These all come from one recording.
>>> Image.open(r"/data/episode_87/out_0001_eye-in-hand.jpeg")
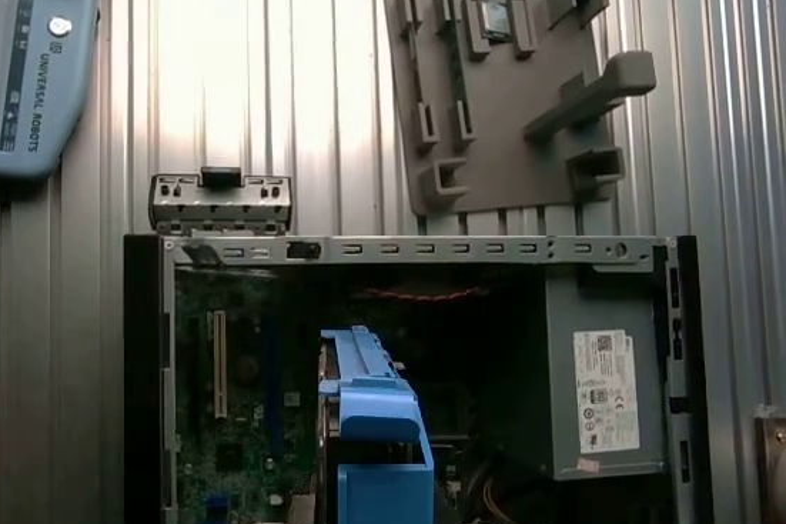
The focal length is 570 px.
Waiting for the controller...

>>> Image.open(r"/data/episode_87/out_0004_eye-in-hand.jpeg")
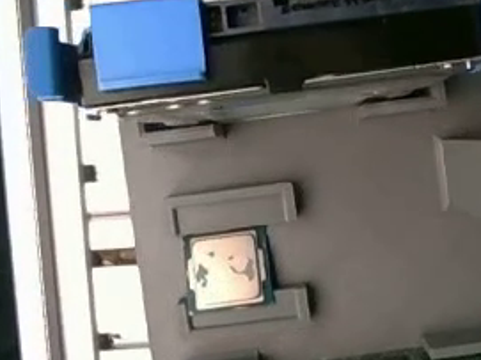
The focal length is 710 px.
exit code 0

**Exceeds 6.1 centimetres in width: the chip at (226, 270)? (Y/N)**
N

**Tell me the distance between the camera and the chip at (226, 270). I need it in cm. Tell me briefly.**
31 centimetres or so.

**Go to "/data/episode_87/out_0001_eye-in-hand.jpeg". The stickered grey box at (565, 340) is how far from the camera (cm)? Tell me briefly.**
36 centimetres, roughly.

